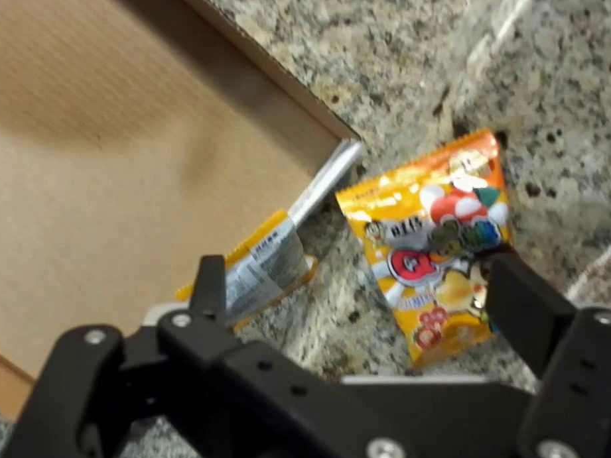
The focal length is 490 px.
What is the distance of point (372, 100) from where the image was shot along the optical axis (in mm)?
388

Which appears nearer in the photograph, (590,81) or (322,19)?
(590,81)

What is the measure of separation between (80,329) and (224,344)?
0.107 feet

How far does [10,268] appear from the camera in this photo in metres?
0.372

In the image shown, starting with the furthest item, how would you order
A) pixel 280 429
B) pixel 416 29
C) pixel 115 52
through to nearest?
pixel 416 29, pixel 115 52, pixel 280 429

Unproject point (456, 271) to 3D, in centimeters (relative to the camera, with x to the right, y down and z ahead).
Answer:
(8.3, 2.4, 27.7)

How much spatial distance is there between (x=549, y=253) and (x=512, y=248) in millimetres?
43

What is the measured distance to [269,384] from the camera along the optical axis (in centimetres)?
8.6

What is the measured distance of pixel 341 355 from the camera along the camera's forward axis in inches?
11.56

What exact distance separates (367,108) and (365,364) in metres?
0.199

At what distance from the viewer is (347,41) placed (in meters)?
0.378

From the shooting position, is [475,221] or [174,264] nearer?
[475,221]

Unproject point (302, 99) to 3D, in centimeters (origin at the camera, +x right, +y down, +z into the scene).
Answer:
(-0.3, -9.7, 36.5)

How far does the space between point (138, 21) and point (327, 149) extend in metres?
0.172

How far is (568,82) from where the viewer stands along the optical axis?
0.284m

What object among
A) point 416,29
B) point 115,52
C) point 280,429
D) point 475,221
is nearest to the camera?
point 280,429

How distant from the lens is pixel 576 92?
28.5 cm

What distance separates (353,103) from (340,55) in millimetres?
38

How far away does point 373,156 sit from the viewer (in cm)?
39.5

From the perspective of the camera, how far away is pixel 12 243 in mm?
369

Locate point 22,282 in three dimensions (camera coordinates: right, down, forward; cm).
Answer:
(-22.6, 4.3, 37.5)

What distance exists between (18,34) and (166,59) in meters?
0.110

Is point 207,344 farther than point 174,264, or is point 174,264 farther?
point 174,264
